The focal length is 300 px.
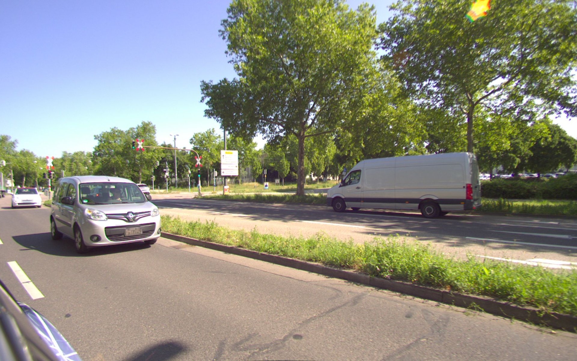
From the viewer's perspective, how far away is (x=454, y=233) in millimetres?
9247

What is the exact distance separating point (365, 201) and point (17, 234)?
1350cm

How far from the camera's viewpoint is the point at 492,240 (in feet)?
26.8

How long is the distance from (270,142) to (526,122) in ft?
63.8

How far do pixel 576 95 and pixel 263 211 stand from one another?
54.8ft

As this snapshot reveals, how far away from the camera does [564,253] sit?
6474 millimetres

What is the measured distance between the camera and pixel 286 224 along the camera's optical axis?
11.7m

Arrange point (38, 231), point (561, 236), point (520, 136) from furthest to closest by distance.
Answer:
point (520, 136) → point (38, 231) → point (561, 236)

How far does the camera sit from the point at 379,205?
13643 mm

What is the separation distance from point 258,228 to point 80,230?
17.7 ft

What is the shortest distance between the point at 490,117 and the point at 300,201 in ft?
41.9

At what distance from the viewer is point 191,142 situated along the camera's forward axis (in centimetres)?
6722

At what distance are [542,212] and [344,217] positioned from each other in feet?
28.0

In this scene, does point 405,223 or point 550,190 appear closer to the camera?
point 405,223

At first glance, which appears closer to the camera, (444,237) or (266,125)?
(444,237)

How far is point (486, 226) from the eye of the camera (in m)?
10.7

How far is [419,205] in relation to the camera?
40.7 ft

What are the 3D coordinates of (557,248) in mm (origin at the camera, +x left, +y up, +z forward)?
(-6208, -1532, 6818)

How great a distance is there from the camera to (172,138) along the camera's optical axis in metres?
65.5

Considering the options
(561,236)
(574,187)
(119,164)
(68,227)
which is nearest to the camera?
(68,227)

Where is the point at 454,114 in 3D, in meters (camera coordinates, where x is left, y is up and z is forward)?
(-10.89, 4.03, 19.13)

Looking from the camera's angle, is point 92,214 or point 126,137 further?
point 126,137

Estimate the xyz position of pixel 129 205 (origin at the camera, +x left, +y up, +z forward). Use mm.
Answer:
(4246, -700, 8241)
